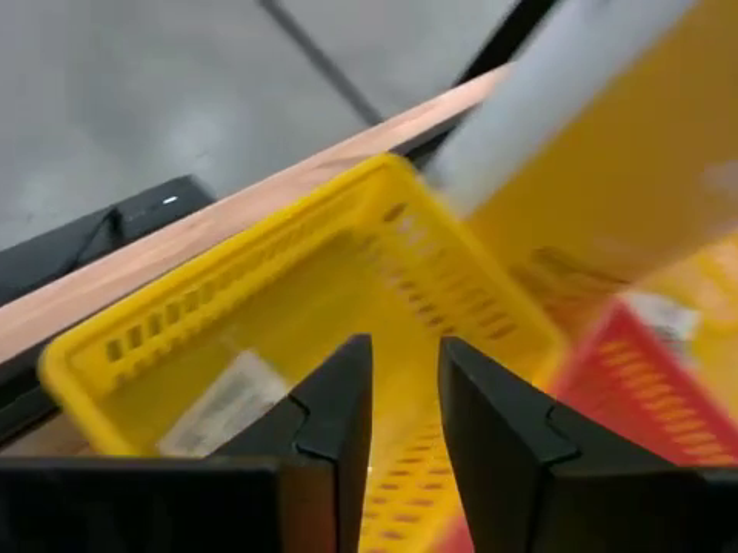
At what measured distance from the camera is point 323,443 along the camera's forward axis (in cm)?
6.2

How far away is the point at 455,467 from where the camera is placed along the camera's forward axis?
92mm

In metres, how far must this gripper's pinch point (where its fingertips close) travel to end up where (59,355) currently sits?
0.096

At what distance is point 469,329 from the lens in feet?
0.767

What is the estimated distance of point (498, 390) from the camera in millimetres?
78

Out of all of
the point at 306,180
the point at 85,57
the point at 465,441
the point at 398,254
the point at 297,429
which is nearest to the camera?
the point at 297,429

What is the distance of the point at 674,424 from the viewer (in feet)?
0.806

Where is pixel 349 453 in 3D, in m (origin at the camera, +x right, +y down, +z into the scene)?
(-0.003, 0.024, 0.066)

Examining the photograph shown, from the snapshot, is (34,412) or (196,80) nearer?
(34,412)

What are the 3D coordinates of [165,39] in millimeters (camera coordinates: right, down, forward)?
(-579, -675, 1402)

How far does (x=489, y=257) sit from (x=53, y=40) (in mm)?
1467

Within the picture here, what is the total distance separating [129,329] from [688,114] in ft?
0.588

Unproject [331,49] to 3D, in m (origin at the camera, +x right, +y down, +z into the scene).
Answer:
(-0.127, -0.764, 1.676)

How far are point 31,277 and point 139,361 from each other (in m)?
0.429

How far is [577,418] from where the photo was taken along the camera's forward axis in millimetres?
69

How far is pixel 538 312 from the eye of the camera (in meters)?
0.212

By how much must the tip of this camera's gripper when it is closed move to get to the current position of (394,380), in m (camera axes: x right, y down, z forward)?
(0.003, 0.028, 0.119)

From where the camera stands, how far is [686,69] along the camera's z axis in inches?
5.41

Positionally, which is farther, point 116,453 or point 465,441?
point 116,453

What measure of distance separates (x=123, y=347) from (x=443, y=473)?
0.115 meters

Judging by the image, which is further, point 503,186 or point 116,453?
point 503,186

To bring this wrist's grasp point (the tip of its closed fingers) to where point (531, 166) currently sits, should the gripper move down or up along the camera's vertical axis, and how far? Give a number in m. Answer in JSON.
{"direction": "up", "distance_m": 0.060}

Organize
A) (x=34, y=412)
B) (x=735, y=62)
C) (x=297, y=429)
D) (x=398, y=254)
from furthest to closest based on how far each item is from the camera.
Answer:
(x=398, y=254)
(x=34, y=412)
(x=735, y=62)
(x=297, y=429)

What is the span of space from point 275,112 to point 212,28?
0.354 meters

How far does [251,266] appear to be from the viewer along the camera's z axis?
0.193 meters

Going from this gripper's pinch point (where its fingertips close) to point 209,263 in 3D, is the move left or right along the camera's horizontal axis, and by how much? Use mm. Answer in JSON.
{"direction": "left", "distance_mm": 62}

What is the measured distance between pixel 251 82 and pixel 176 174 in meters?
0.430
